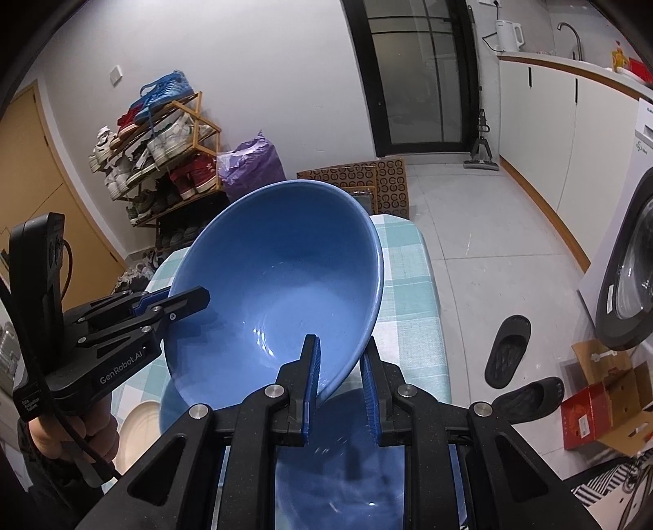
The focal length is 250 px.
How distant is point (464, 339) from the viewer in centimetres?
73.4

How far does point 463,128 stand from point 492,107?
0.931ft

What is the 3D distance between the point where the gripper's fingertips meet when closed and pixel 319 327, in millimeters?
61

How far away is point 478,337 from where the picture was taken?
28.49 inches

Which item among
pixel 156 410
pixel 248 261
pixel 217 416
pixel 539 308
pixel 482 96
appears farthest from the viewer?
pixel 482 96

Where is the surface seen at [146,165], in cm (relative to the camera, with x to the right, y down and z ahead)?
(-81.0, -48.9, 74.0)

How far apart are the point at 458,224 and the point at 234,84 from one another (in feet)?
3.996

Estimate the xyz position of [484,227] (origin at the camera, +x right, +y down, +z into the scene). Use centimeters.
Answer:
(71.2, -26.4, 105.2)

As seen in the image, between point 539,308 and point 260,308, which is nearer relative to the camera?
point 260,308

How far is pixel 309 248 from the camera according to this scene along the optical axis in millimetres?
201

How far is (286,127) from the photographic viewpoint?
91.7cm

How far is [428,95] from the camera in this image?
1.218 metres

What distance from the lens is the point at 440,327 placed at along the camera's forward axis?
0.318m

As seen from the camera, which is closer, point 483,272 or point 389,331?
point 389,331

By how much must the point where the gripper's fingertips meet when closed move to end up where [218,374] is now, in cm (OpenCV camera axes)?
(-8.7, 3.1, 2.9)

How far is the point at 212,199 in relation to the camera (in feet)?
3.649

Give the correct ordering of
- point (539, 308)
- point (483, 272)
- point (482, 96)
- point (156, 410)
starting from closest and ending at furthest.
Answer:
point (156, 410) → point (539, 308) → point (483, 272) → point (482, 96)

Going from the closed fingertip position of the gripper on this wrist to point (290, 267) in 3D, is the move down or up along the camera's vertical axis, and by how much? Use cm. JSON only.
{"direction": "up", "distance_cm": 4.8}

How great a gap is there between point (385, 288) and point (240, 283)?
0.768 ft

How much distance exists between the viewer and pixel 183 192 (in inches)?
35.23

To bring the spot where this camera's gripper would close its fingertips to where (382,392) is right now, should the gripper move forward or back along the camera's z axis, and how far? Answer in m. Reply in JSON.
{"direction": "back", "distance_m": 0.050}

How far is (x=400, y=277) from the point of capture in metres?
0.388

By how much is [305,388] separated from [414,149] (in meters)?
1.829

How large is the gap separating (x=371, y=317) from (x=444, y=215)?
124.0 cm

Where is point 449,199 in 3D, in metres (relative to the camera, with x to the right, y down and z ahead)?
(0.624, -0.462, 1.257)

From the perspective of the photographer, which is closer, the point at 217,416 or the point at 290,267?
the point at 217,416

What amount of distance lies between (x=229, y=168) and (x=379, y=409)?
933 millimetres
